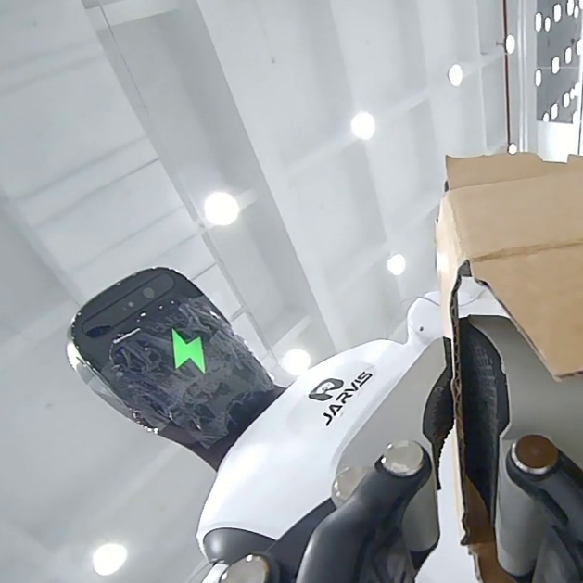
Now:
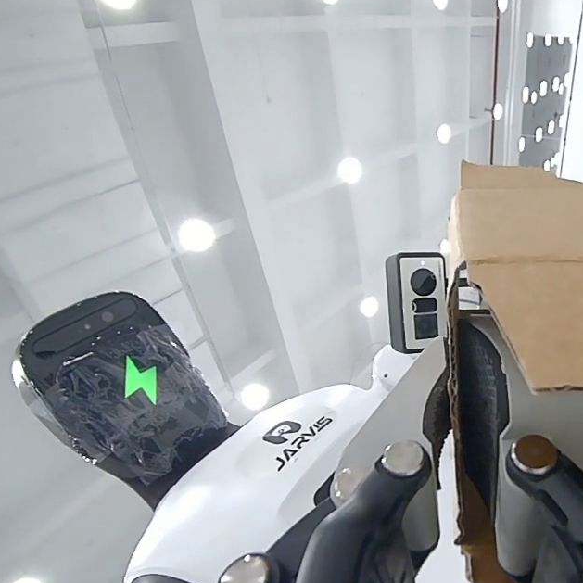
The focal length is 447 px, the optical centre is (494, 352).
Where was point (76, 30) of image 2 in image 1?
[76, 11]
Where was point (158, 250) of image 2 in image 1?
[188, 227]
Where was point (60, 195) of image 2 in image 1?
[88, 181]
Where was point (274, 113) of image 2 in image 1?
[281, 73]
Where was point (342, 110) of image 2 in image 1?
[349, 63]
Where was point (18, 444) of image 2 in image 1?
[86, 422]
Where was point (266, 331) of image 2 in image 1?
[301, 297]
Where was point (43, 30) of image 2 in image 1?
[44, 15]
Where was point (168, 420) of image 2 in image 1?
[219, 386]
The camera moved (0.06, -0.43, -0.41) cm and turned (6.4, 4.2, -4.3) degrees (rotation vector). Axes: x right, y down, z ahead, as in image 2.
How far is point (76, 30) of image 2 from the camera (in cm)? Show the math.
Match in image 1: (76, 11)
Lens distortion: too large to triangulate
Depth ≈ 236.0 cm
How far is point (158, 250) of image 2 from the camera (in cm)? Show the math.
Match in image 1: (188, 227)
Lens distortion: small
Without the rotation = (188, 227) rotated by (-6.4, -4.2, 4.3) degrees = (156, 250)
Parallax in x = 156 − 158 = -2 px, too small to triangulate
Depth ≈ 314.0 cm
